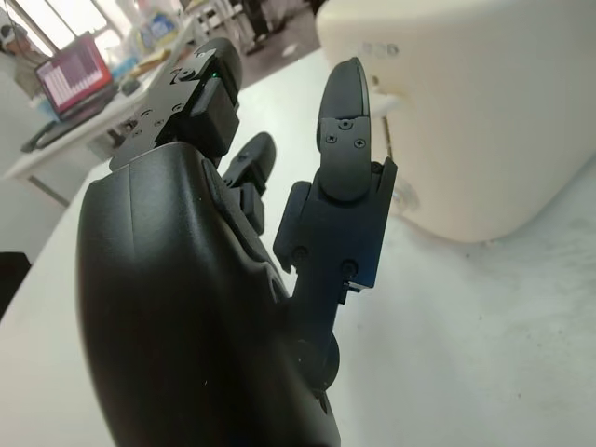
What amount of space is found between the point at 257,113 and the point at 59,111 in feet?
6.248

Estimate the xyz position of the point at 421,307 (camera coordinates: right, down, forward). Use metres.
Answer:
(0.094, 0.066, 0.200)

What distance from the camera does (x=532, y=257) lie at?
0.613 feet

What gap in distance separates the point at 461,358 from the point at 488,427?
0.120 ft

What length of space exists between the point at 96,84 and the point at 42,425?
1.948 m

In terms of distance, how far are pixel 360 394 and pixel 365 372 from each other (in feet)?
0.044

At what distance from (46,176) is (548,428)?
114.43 inches

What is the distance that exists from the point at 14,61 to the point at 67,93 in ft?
3.434

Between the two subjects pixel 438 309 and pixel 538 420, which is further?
pixel 438 309

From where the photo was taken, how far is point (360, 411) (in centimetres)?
17.9

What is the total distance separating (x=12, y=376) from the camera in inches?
14.50

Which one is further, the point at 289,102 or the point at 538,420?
the point at 289,102

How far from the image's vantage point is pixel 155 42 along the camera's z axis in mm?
2013

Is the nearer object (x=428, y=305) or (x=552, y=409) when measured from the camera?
(x=552, y=409)

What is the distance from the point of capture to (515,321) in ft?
0.559

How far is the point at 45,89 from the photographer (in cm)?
169.4

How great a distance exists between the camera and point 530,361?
0.510 feet

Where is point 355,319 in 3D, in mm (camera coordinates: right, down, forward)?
(50, 81, 216)

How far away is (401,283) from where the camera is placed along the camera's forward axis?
0.217 meters

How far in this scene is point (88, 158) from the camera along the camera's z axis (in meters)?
2.496

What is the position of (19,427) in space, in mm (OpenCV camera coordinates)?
(-317, 247, 303)

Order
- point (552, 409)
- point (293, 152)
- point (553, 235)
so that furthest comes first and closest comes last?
1. point (293, 152)
2. point (553, 235)
3. point (552, 409)

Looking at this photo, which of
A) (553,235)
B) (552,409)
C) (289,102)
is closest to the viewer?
(552,409)
